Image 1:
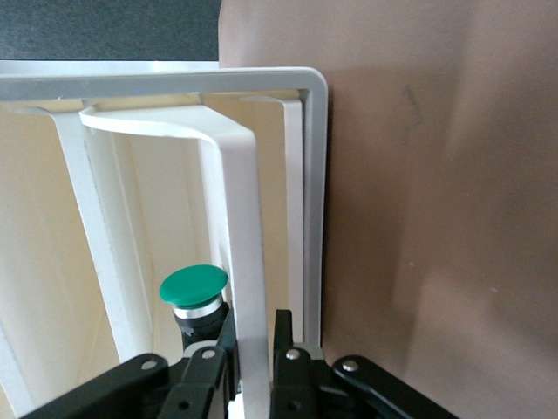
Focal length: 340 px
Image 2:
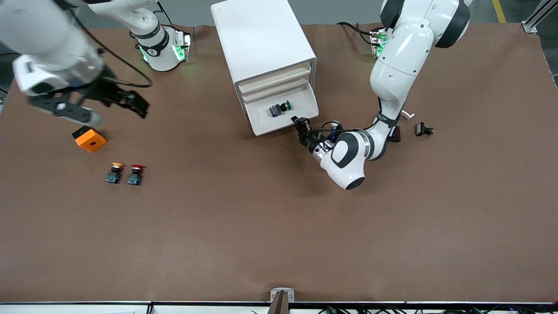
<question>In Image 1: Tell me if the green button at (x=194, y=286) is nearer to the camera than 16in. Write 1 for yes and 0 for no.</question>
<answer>1</answer>
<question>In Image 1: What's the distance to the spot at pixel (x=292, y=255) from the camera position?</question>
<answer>10.3in</answer>
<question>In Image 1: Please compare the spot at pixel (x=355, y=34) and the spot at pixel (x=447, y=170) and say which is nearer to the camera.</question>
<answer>The spot at pixel (x=447, y=170)</answer>
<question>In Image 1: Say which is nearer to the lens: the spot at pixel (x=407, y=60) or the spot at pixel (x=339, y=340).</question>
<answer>The spot at pixel (x=407, y=60)</answer>
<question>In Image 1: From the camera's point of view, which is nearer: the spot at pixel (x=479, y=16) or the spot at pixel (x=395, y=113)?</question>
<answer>The spot at pixel (x=479, y=16)</answer>
